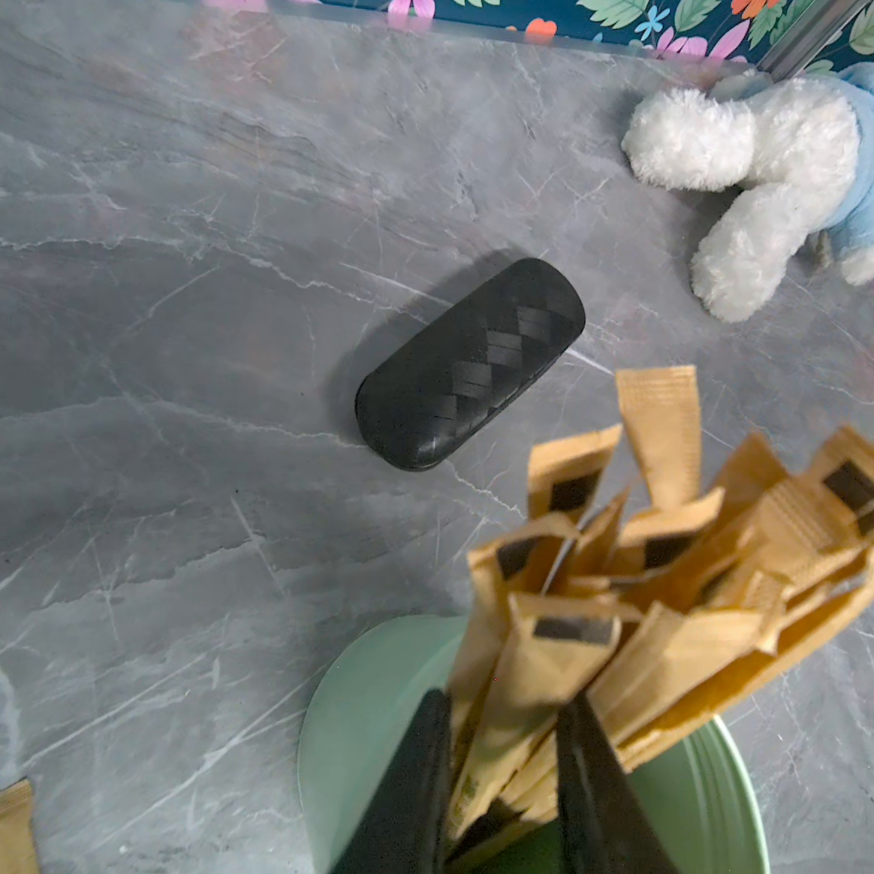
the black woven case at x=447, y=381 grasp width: 5.7 cm
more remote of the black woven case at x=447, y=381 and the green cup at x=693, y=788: the black woven case
